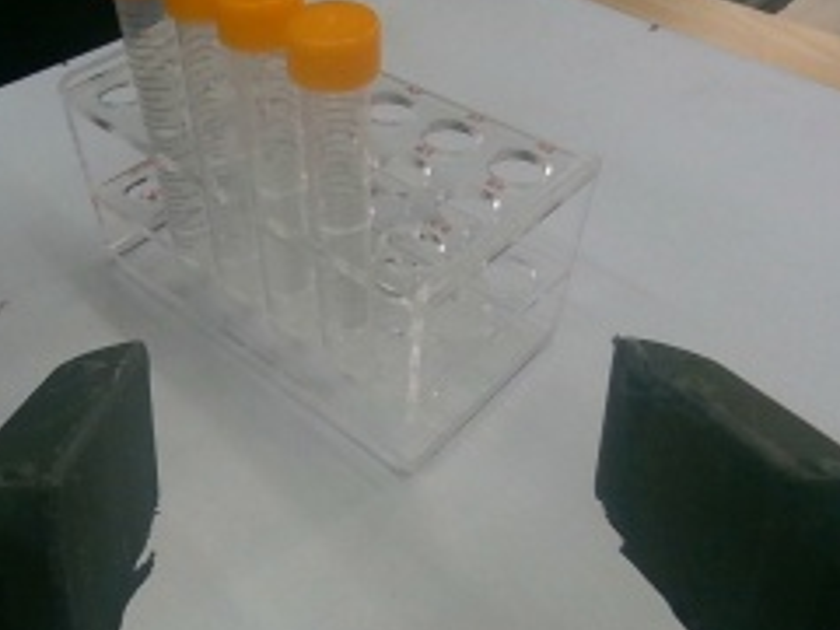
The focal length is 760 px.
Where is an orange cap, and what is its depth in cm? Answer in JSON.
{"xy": [334, 26], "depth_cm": 16.1}
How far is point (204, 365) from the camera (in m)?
0.27
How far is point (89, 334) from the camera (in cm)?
27.6
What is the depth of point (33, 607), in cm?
7.3
